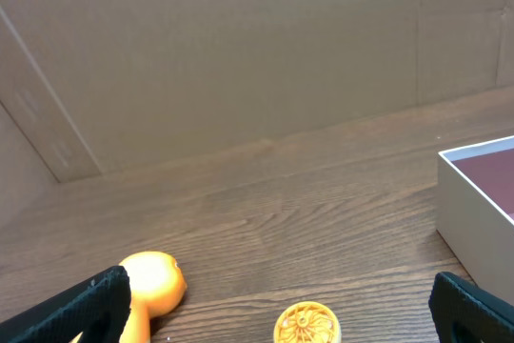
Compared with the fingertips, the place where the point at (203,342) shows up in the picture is lower.
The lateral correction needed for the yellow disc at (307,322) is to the right.
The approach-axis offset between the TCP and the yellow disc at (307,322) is 9.1 cm.
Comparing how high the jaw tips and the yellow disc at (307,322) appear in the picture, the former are higher.
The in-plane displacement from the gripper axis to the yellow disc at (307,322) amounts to 1.9 cm right and 13.6 cm down.
